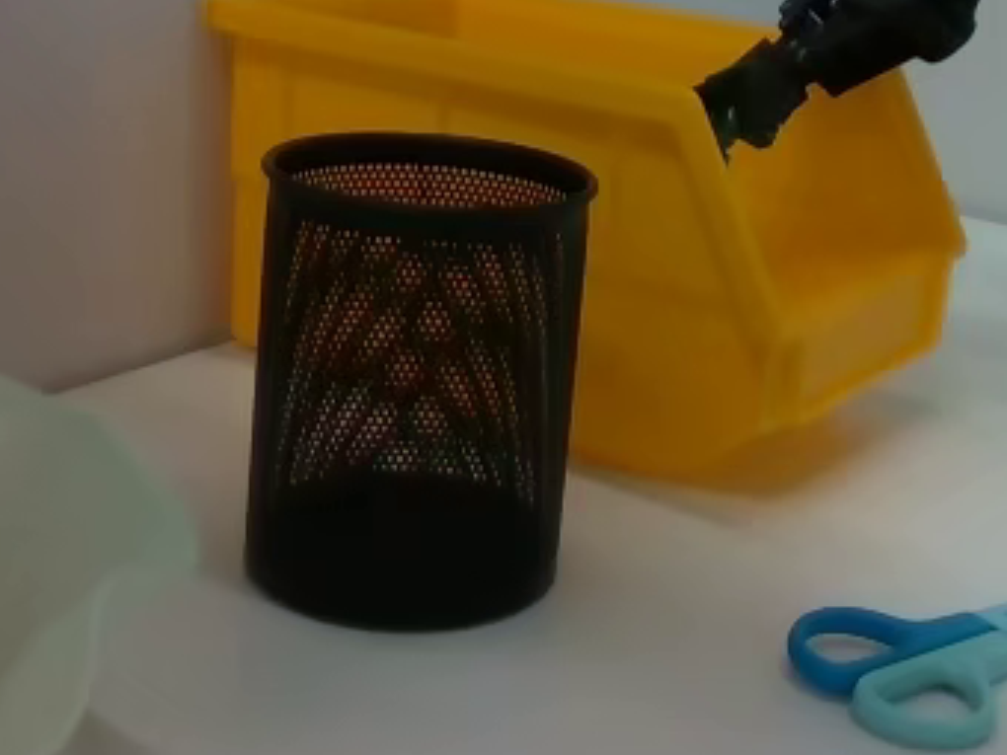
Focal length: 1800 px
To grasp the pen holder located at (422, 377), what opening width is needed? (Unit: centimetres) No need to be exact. 8 centimetres
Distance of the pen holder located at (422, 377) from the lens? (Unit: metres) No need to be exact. 0.42 metres
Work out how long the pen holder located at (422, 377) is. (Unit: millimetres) 130 millimetres
